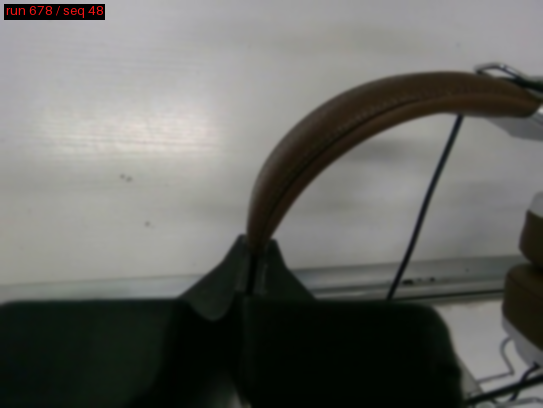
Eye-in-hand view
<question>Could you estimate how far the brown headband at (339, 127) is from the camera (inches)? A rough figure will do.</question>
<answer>From the viewpoint of this photo, the brown headband at (339, 127) is 4in away.</answer>
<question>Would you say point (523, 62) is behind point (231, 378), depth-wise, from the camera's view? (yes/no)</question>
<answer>Yes</answer>
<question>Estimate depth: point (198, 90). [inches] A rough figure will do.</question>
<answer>Measured from the camera, point (198, 90) is 10in away.</answer>
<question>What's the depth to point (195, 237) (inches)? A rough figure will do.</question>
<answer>Seen from the camera, point (195, 237) lies at a depth of 11in.</answer>
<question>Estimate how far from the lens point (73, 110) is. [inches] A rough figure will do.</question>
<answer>Point (73, 110) sits 10in from the camera.</answer>
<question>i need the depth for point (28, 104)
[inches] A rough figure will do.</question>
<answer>Along the camera's viewing axis, point (28, 104) is 10in out.</answer>
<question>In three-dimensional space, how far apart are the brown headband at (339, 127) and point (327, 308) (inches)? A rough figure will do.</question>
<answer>The direct distance between the brown headband at (339, 127) and point (327, 308) works out to 3in.</answer>
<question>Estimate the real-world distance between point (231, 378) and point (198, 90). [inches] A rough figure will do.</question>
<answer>The Euclidean distance from point (231, 378) to point (198, 90) measures 10in.</answer>
